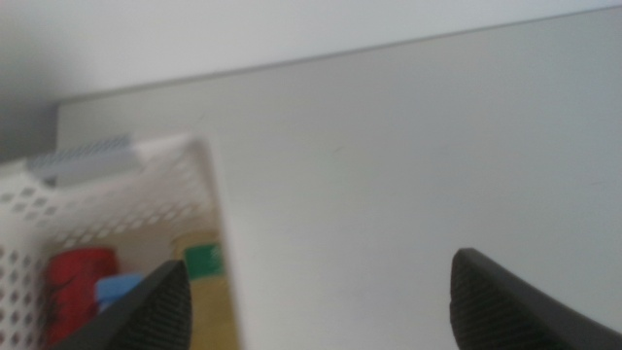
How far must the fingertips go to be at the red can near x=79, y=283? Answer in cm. 33.2
